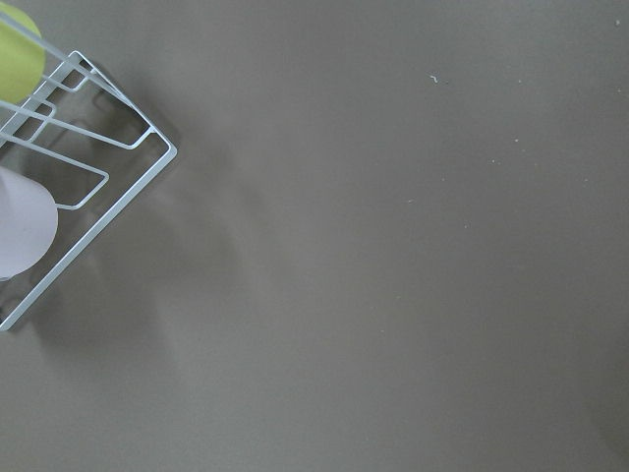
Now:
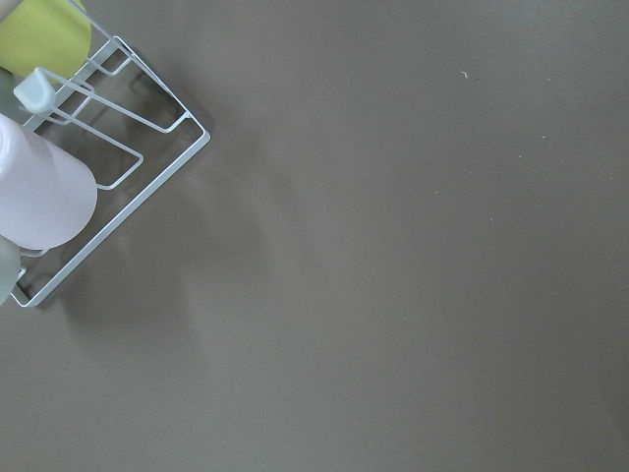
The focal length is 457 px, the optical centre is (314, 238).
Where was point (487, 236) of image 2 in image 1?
[462, 243]
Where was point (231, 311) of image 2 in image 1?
[205, 328]
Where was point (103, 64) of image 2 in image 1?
[64, 80]
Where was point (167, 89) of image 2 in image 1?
[130, 105]
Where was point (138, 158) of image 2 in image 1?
[103, 176]
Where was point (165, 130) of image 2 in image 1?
[130, 146]
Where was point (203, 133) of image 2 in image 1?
[169, 147]
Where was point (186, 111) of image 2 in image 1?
[150, 126]
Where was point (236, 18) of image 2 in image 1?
[199, 27]
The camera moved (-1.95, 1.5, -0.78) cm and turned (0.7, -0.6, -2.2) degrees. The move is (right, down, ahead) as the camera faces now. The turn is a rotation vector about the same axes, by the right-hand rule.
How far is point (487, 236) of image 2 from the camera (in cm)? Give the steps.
Match in image 1: (462, 243)
Lens distortion: small
Without the rotation = (462, 243) rotated by (-0.7, 0.6, 2.2) degrees = (467, 254)
Shift in x = 467 − 487 = -20 px
Pixels from centre = 467 − 314 = 153 px
Depth = (focal length × move right − pixels from centre × move ahead) / shift = (457 × (-1.95) − 153 × (-0.78)) / (-20) = (-891.15 − (-119.34)) / (-20) = -771.81 / (-20) = 38.6 cm
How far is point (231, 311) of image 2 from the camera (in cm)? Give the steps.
Match in image 1: (205, 328)
Lens distortion: small
Without the rotation = (205, 328) rotated by (-0.7, 0.6, 2.2) degrees = (206, 329)
Shift in x = 206 − 231 = -25 px
Pixels from centre = 206 − 314 = -108 px
Depth = (focal length × move right − pixels from centre × move ahead) / shift = (457 × (-1.95) − (-108) × (-0.78)) / (-25) = (-891.15 − 84.24) / (-25) = -975.39 / (-25) = 39.0 cm
